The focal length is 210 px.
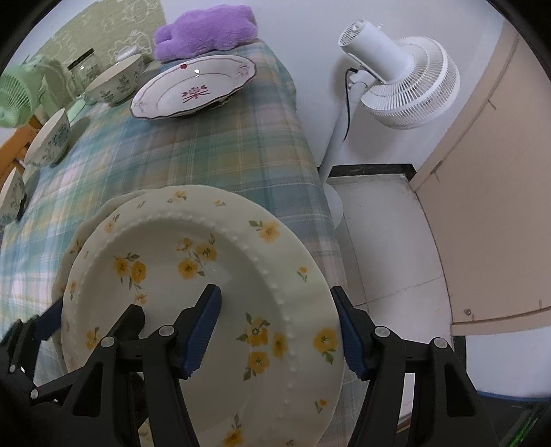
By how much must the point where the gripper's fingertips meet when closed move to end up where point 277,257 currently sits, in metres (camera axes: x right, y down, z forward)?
(0.000, -0.025, -0.024)

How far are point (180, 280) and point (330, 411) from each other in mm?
119

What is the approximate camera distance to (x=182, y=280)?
131mm

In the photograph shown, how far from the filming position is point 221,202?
12.2 centimetres

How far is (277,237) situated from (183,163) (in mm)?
146

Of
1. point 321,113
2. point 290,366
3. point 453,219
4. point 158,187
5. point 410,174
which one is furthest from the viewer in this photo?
point 410,174

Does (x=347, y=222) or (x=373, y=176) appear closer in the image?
(x=347, y=222)

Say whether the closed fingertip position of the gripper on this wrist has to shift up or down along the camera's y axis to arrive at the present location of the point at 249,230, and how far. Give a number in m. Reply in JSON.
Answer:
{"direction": "up", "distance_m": 0.039}

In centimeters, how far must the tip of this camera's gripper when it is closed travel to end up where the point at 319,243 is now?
5.5

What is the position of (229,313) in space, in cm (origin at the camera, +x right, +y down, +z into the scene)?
(-2.7, 4.6, 11.9)

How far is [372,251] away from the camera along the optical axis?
3.020ft

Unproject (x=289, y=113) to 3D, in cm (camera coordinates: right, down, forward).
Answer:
(1.9, -14.2, 22.0)

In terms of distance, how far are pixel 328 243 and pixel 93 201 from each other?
0.262 m

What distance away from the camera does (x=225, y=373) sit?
0.109m

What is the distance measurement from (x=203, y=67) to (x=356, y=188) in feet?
3.141

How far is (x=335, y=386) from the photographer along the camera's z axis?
0.251 feet

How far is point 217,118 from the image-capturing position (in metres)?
0.218

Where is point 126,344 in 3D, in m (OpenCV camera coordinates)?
(-0.062, 0.046, 0.065)

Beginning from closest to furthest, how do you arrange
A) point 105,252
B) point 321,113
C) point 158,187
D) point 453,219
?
point 105,252 < point 158,187 < point 321,113 < point 453,219

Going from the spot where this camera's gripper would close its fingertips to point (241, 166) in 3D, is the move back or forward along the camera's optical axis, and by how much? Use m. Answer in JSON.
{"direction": "forward", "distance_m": 0.059}

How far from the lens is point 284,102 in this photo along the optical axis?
228 millimetres

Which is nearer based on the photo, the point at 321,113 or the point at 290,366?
the point at 290,366

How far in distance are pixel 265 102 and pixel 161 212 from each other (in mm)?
193

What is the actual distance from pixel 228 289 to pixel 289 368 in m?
0.058

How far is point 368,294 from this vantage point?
85.5 centimetres

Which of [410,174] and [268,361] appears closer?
[268,361]

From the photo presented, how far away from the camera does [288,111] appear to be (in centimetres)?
22.2
